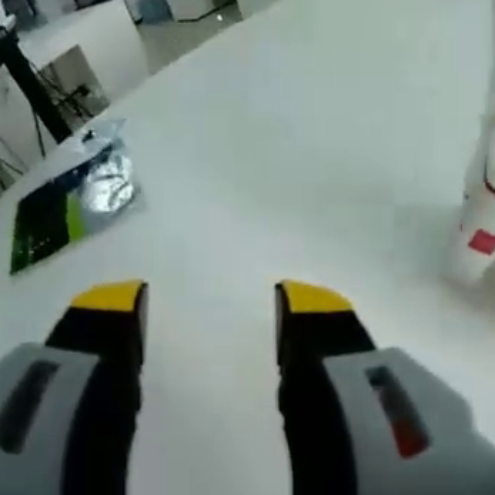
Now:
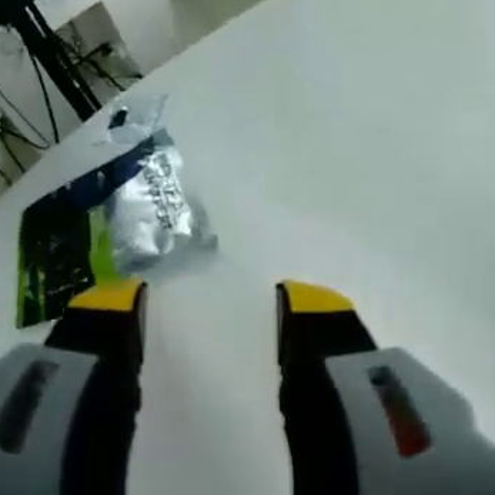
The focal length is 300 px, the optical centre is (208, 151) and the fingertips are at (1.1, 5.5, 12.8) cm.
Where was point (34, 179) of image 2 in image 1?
[24, 184]
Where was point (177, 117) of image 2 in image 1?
[138, 136]
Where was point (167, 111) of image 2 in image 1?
[126, 128]
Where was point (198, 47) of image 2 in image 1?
[160, 76]
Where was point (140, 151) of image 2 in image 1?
[102, 155]
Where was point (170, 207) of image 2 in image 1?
[119, 185]
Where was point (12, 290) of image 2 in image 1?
[7, 253]
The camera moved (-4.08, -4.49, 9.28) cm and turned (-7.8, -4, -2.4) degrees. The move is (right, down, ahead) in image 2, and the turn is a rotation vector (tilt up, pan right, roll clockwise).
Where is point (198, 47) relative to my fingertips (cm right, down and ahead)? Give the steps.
Same point in image 1: (160, 76)
Lens distortion: too large to triangulate
Estimated depth ≈ 32.7 cm
Right of the camera ≈ -1.1 cm
Down from the camera ≈ -11.8 cm
Offset = (right, down, depth) - fingertips = (-1.1, -11.8, 32.7) - (1.1, 5.5, 12.8) = (-2.2, -17.3, 19.9) cm
If I closed now, would that point be between the fingertips? no
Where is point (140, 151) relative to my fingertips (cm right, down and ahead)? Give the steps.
Same point in image 1: (102, 155)
Lens distortion: small
Corrected for the turn = (102, 155) rotated by (7.8, 4, 2.4) degrees = (125, 110)
Shift in y = 110 - 151 = -41 px
Pixels from centre = 110 - 151 = -41 px
Depth = (focal length · move down - pixels from centre · move ahead) / shift = (300 · (-4.49) - (-41) · 9.28) / (-41) = (-1347 - (-380.48)) / (-41) = -966.52 / (-41) = 23.6 cm
Right of the camera = (x - centre x) · depth / focal length = (140 - 208) · 23.6 / 300 = -5.3 cm
Down from the camera = (y - centre y) · depth / focal length = (151 - 151) · 23.6 / 300 = 0.0 cm
Offset = (right, down, depth) - fingertips = (-5.3, 0.0, 23.6) - (1.1, 5.5, 12.8) = (-6.4, -5.5, 10.8) cm
If I closed now, would that point be between the fingertips? no
